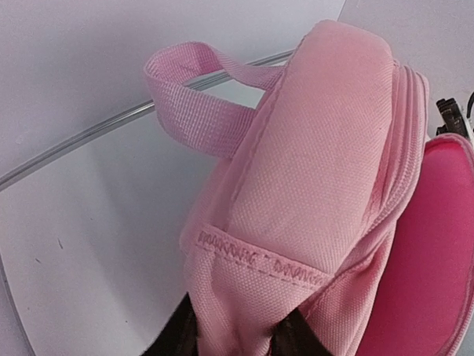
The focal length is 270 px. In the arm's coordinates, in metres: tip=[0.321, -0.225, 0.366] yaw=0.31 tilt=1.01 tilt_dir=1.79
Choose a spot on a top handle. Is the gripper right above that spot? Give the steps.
Top handle: pixel (191, 97)
Going straight down, the gripper lands at: (240, 297)
Gap right in the image ≈ -0.025 m
Gap up in the image ≈ 0.073 m
Image right, in the arm's axes = (cos(yaw), sin(yaw)) = (cos(0.31), sin(0.31)) = (0.952, 0.305)
Image up, in the arm's axes = (-sin(yaw), cos(yaw)) = (-0.305, 0.952)
Move = gap right * image right + gap up * image up = -0.025 * (0.952, 0.305) + 0.073 * (-0.305, 0.952) = (-0.046, 0.062) m
Goal = tip + move = (0.321, -0.225) + (-0.046, 0.062) = (0.275, -0.163) m
Length of the move = sqrt((-0.046)^2 + 0.062^2) = 0.077 m
Lined up (within 0.02 m)? 0.077 >= 0.02, so no
